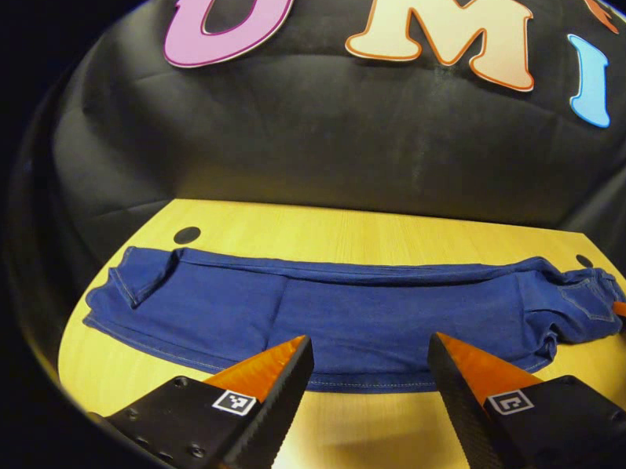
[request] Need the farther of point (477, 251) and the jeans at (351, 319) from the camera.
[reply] point (477, 251)
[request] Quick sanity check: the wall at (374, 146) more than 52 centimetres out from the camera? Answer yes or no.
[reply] no
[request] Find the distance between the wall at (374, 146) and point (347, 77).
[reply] 14.0 centimetres
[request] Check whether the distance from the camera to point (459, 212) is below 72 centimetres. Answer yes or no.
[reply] yes
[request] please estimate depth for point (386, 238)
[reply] 41.4 centimetres
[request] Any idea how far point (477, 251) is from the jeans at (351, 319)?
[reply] 27.3 centimetres
